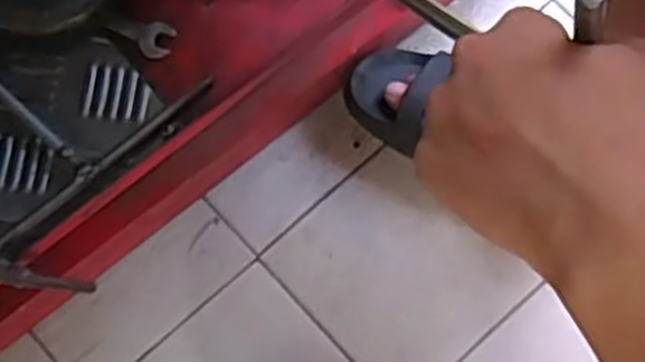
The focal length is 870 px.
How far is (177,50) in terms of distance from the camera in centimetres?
53.1

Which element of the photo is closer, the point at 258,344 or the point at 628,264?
the point at 628,264

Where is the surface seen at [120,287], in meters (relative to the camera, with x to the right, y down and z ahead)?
(-0.189, 0.100, 0.827)

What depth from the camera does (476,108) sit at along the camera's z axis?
11.58 inches

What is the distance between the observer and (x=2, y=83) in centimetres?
52.8

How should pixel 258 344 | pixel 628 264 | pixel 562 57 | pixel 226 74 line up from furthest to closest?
pixel 258 344
pixel 226 74
pixel 562 57
pixel 628 264

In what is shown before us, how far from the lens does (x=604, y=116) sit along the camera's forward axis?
26.7cm

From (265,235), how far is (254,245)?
0.014m

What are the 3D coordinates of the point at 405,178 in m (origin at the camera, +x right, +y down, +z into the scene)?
(0.079, -0.003, 0.831)

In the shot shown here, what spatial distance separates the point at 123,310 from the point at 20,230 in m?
0.354

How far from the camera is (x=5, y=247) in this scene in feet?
1.575

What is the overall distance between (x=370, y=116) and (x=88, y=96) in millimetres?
325

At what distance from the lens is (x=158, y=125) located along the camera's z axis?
0.511 m

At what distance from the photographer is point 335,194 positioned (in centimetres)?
83.2

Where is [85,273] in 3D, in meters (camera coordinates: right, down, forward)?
(-0.204, 0.080, 0.764)

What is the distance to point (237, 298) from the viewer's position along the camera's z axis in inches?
32.12

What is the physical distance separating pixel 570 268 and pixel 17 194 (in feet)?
1.165

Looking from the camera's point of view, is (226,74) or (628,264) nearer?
(628,264)

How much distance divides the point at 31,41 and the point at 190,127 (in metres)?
0.109

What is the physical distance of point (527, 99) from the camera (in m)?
0.280

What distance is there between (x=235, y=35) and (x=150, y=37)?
5.0 cm

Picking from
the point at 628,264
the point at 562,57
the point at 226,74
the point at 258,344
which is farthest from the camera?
the point at 258,344

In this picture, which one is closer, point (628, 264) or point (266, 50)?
point (628, 264)
